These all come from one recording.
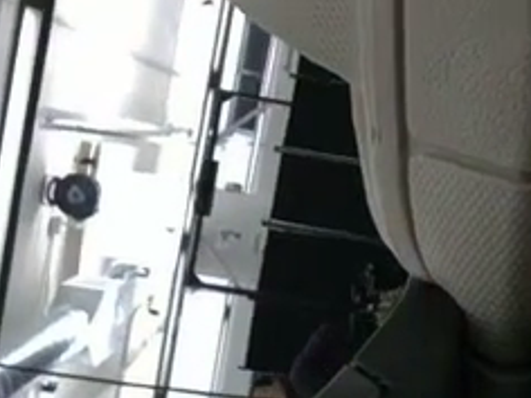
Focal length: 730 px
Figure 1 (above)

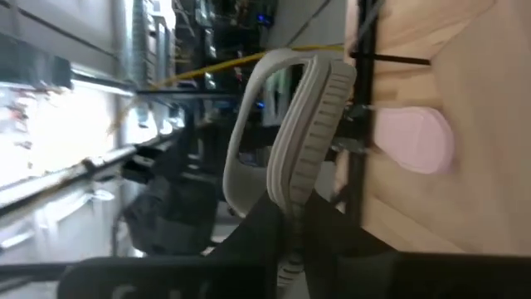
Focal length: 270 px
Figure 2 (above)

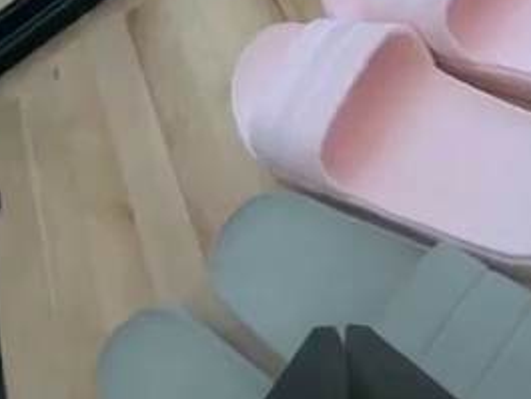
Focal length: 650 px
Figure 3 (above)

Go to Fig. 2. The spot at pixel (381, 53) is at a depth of 0.6 metres.
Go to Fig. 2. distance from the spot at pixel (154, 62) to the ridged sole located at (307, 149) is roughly 5.0 metres
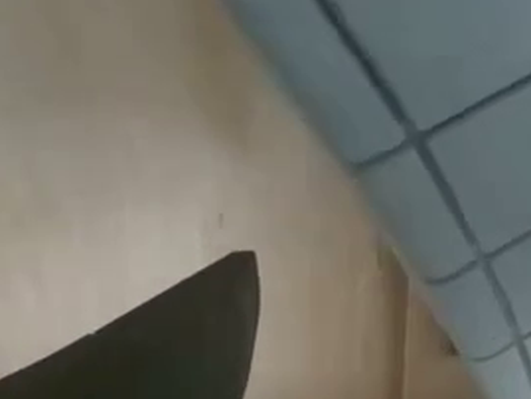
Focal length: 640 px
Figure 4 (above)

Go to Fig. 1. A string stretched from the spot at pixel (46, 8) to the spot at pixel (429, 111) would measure 2.4 metres.
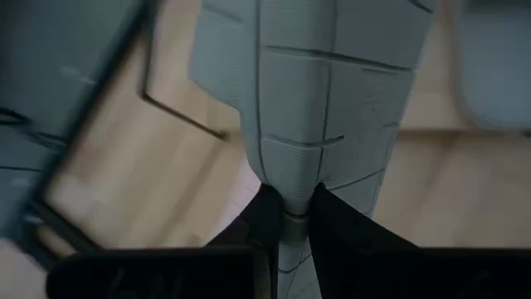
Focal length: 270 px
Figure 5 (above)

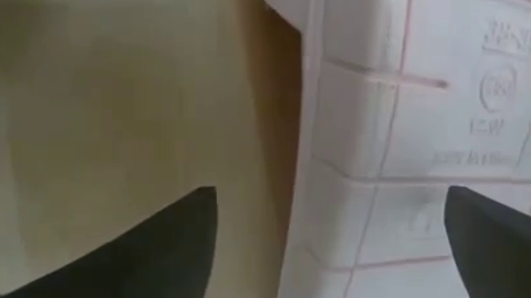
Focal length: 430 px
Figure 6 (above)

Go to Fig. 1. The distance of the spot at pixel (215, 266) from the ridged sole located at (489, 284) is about 3.7 metres.
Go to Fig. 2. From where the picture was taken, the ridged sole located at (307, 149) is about 0.1 metres away.
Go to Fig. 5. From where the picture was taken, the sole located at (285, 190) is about 0.1 metres away.
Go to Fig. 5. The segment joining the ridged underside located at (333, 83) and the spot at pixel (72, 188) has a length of 0.5 metres.
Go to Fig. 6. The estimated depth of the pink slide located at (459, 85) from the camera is 0.1 metres.
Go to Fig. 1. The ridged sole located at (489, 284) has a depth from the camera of 0.1 metres.
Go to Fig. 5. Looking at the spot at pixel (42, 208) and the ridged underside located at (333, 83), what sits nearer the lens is the ridged underside located at (333, 83).
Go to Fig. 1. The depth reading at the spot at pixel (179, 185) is 4.1 metres.
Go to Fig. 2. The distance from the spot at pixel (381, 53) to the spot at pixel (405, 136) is 0.3 metres.
